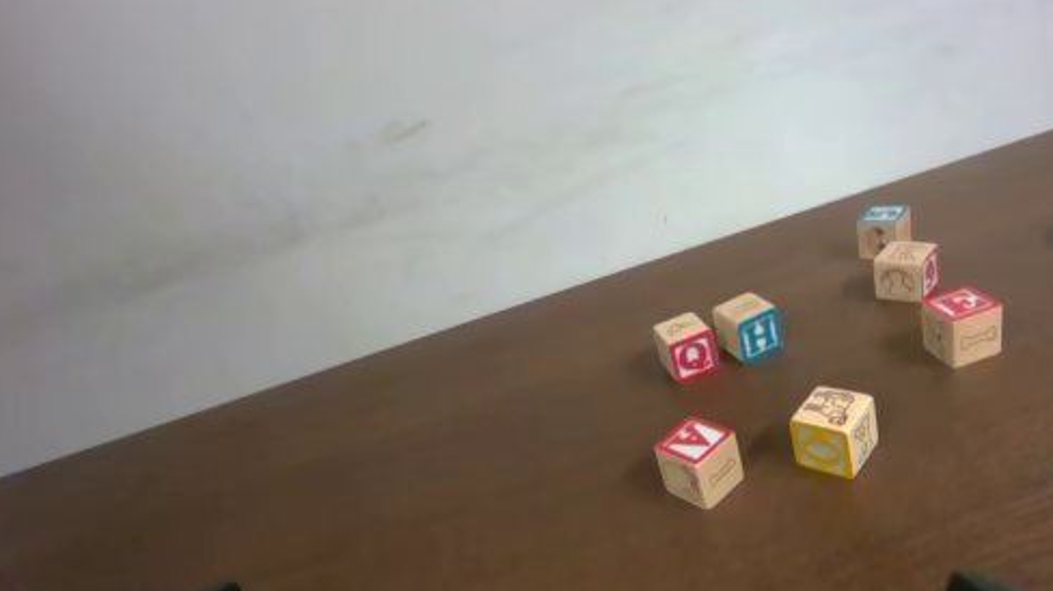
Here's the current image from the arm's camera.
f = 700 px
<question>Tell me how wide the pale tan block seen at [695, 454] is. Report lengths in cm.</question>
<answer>about 4.4 cm</answer>
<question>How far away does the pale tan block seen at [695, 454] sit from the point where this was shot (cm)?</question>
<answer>about 34.0 cm</answer>
